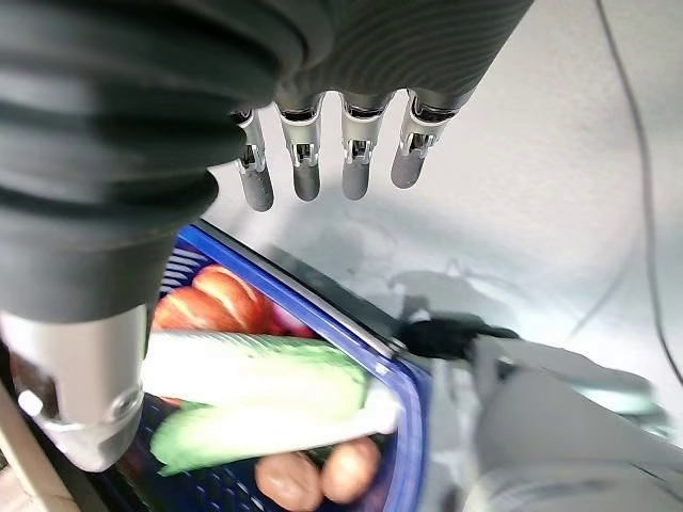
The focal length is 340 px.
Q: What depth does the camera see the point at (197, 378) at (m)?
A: 0.348
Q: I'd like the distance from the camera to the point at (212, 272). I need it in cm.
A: 48.5
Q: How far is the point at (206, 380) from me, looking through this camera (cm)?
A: 34.8
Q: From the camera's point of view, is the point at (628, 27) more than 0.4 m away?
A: Yes.
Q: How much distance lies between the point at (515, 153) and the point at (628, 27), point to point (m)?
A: 0.267
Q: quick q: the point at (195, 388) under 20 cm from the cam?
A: No.
